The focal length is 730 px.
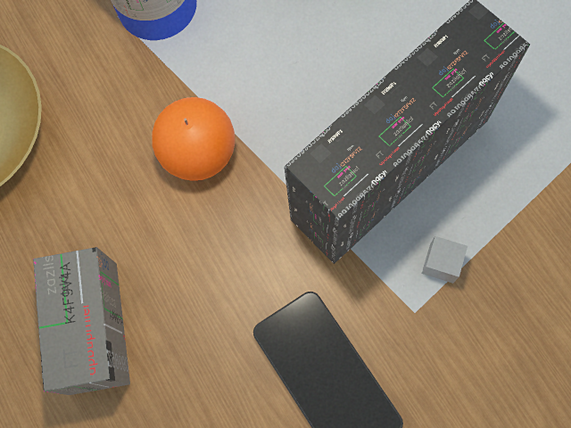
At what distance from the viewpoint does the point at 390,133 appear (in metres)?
0.576

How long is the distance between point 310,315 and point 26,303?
278 millimetres

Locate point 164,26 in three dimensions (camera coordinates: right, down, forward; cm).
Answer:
(-12.6, -19.7, 76.1)

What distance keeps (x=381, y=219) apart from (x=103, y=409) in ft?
1.046

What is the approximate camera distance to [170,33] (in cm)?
77.7

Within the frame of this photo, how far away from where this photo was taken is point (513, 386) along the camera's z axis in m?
0.668

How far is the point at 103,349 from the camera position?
62.2cm

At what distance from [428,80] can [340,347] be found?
25.3 centimetres

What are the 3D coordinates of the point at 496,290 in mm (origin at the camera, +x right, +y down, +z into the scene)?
(197, 71, 693)

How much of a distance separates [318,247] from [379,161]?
15.8 cm

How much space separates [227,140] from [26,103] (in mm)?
228

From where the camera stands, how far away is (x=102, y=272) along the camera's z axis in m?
0.651

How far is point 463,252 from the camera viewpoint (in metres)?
0.673

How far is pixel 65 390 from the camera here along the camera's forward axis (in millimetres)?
639

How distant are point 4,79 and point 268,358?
0.404 meters

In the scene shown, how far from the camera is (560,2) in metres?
0.775

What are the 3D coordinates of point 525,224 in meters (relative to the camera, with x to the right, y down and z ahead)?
(0.229, 0.010, 0.710)

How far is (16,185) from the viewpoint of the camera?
74.3 centimetres
